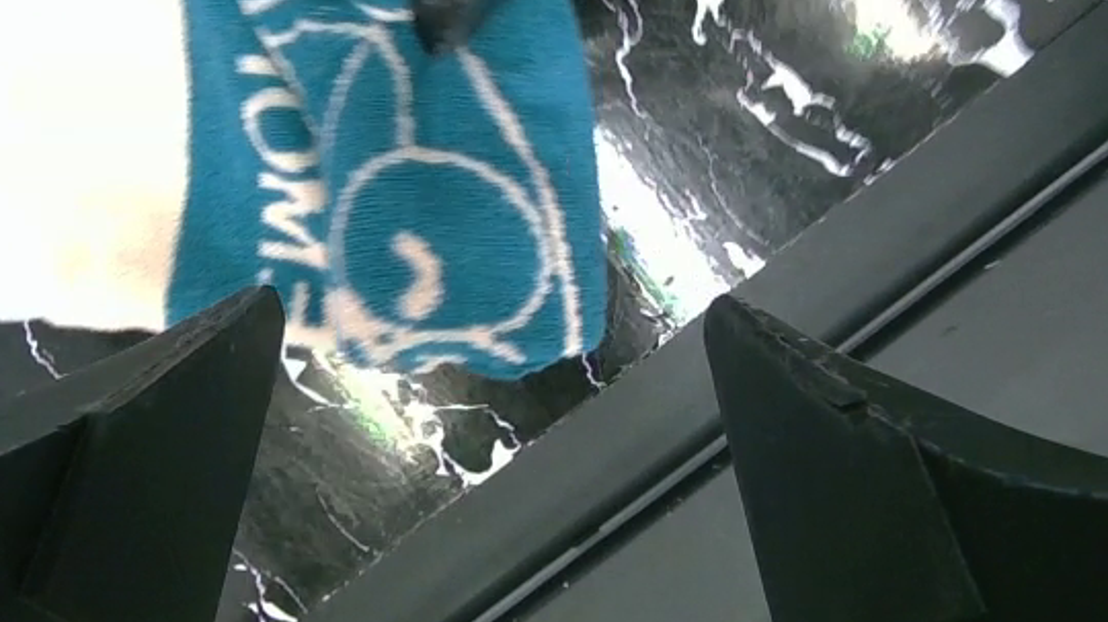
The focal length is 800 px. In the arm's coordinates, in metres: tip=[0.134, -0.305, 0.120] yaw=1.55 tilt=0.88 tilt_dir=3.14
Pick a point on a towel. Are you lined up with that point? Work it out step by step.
Towel: at (202, 107)
Where the gripper would land if lowered straight down: (499, 297)
Error right in the picture ≈ -0.094 m
Error up in the picture ≈ 0.053 m
Picture right, in the arm's axes = (cos(yaw), sin(yaw)) = (cos(1.55), sin(1.55)) = (0.021, 1.000)
Picture up, in the arm's axes = (-sin(yaw), cos(yaw)) = (-1.000, 0.021)
Move = error right × picture right + error up × picture up = -0.094 × (0.021, 1.000) + 0.053 × (-1.000, 0.021) = (-0.055, -0.093) m
Goal = tip + move = (0.134, -0.305) + (-0.055, -0.093) = (0.079, -0.398) m
Length of the move = √((-0.055)² + (-0.093)²) = 0.108 m
Lined up (within 0.02 m)? 0.108 ≥ 0.02, so no
